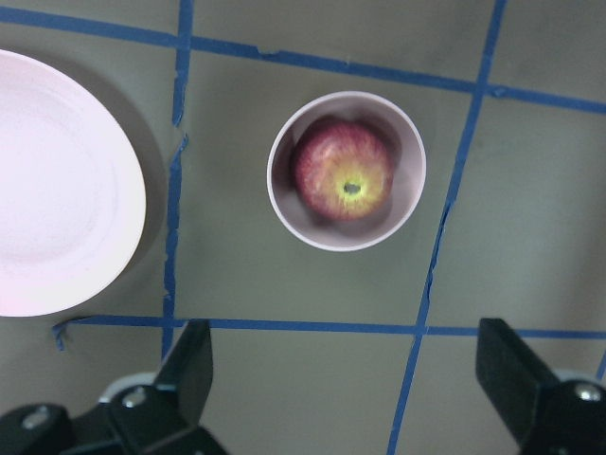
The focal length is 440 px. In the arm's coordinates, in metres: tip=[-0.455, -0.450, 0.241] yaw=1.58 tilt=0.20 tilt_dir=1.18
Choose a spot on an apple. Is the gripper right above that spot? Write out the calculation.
Apple: pixel (342, 165)
Spot straight below the gripper: (286, 213)
Gap right in the image ≈ 0.038 m
Gap up in the image ≈ 0.036 m
Image right, in the arm's axes = (cos(yaw), sin(yaw)) = (cos(1.58), sin(1.58)) = (-0.009, 1.000)
Image up, in the arm's axes = (-sin(yaw), cos(yaw)) = (-1.000, -0.009)
Move = gap right × image right + gap up × image up = 0.038 × (-0.009, 1.000) + 0.036 × (-1.000, -0.009) = (-0.036, 0.038) m
New position = tip + move = (-0.455, -0.450) + (-0.036, 0.038) = (-0.491, -0.412) m
Distance to move = √((-0.036)² + 0.038²) = 0.052 m
Lined up (within 0.02 m)? 0.052 ≥ 0.02, so no
